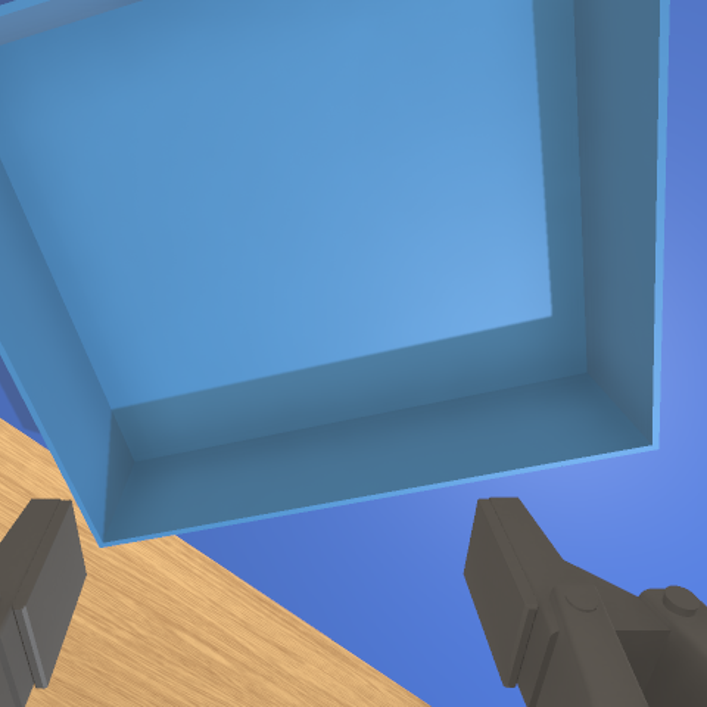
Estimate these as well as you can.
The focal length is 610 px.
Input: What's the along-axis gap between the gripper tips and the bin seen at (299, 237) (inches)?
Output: Estimated 8.8 inches.
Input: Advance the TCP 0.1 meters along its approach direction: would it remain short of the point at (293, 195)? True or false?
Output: True.
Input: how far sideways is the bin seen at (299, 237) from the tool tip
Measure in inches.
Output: Something like 0.5 inches right.
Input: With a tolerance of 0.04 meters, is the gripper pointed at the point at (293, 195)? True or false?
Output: True.
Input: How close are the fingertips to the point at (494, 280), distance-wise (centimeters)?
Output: Close to 25.1 centimeters.
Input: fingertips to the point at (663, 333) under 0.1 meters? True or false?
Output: False.
